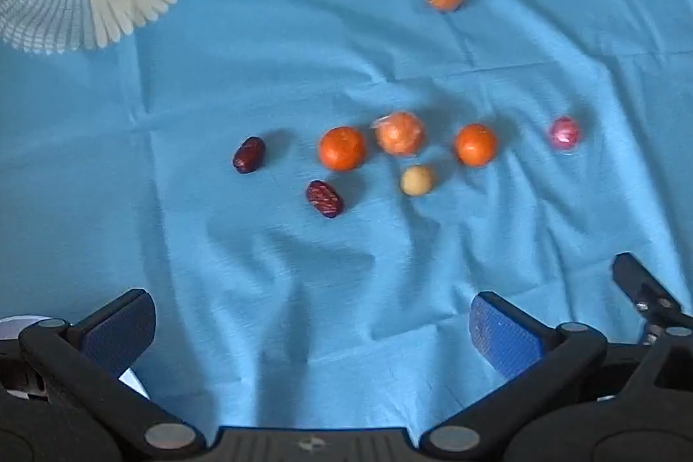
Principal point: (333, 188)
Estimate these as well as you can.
Question: Roughly where is the wrinkled red date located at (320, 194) relative to the camera, in meters? Use x right, y up, z forward for the axes and give x, y, z.
Answer: (0.004, -0.012, 0.377)

